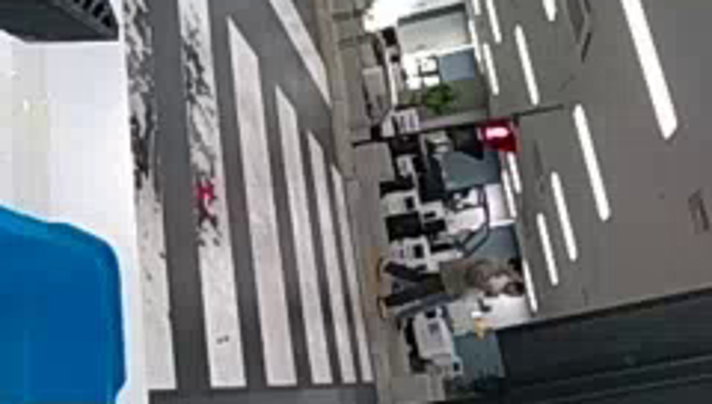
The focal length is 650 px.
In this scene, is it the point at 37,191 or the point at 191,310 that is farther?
the point at 191,310

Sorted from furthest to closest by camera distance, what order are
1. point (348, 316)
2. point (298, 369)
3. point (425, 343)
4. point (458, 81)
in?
1. point (425, 343)
2. point (458, 81)
3. point (348, 316)
4. point (298, 369)

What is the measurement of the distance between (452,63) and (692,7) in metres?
3.873

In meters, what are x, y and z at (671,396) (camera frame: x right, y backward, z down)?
(0.788, -1.587, 0.486)

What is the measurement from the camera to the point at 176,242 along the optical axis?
2641mm

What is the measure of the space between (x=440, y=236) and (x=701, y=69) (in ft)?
14.531

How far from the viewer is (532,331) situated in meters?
1.731

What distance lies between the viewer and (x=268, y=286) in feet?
12.216

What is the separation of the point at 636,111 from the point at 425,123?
283.4 cm

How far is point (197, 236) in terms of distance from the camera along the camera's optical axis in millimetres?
2858

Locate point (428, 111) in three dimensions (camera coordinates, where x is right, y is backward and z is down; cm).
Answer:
(84.1, -750.9, -104.2)

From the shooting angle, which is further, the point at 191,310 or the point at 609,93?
the point at 609,93

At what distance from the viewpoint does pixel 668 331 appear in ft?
5.352

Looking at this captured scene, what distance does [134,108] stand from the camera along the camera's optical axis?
8.276 ft

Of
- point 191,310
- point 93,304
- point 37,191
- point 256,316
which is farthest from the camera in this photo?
point 256,316

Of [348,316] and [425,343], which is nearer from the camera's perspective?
[348,316]

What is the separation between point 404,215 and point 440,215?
438mm

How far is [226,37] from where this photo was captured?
391.5 centimetres

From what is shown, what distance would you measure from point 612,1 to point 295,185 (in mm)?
2877

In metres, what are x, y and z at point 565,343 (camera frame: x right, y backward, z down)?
(0.549, -1.681, 0.372)

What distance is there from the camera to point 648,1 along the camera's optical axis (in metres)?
4.382

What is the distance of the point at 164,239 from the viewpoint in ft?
8.339

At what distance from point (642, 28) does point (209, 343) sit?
3599 millimetres
